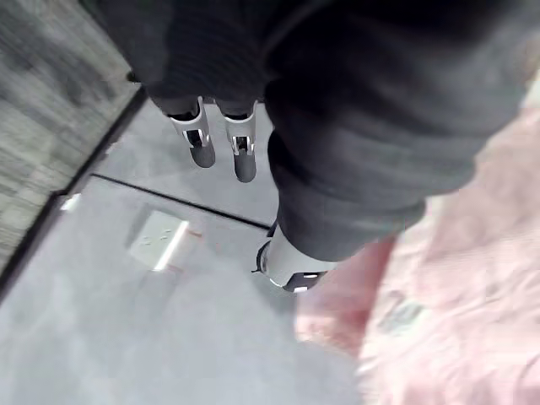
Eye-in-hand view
How far off is the spot at pixel (164, 137) from the spot at pixel (199, 213)?
[A] 10.8 inches
[B] 7.1 inches
Answer: [A] 10.8 inches
Distance of the spot at pixel (18, 62) from the lens?
[A] 16.9 inches
[B] 8.4 inches
[C] 33.8 inches
[D] 67.8 inches
Answer: [A] 16.9 inches
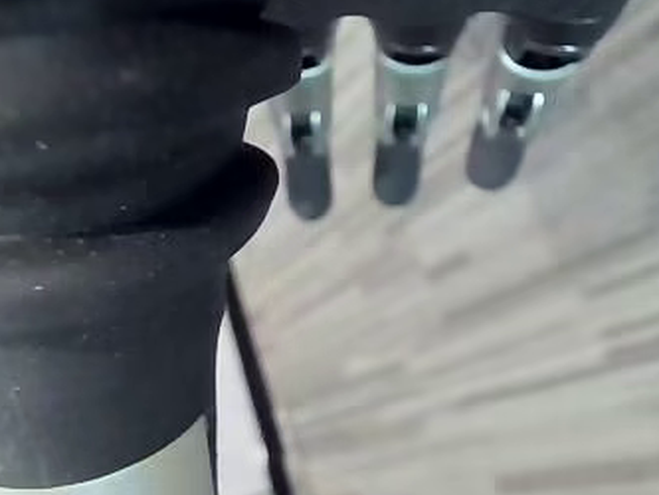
How far off is the spot at pixel (414, 42) from the spot at pixel (299, 244)?
[A] 20.5 inches
[B] 40.7 inches
Answer: [B] 40.7 inches
Distance of the spot at pixel (420, 420) from the lens?
[A] 6.7 inches
[B] 20.6 inches
[C] 11.8 inches
[D] 36.0 inches
Answer: [D] 36.0 inches
